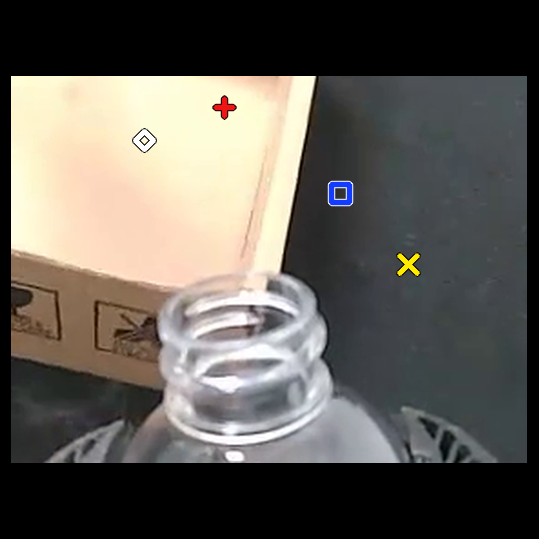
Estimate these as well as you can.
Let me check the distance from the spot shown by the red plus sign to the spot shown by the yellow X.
88 mm.

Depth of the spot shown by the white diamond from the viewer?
281 mm.

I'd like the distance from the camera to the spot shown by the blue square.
279 mm.

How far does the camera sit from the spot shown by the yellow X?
267 mm.

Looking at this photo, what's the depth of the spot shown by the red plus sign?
298 mm.

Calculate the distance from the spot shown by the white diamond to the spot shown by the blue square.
68 mm.

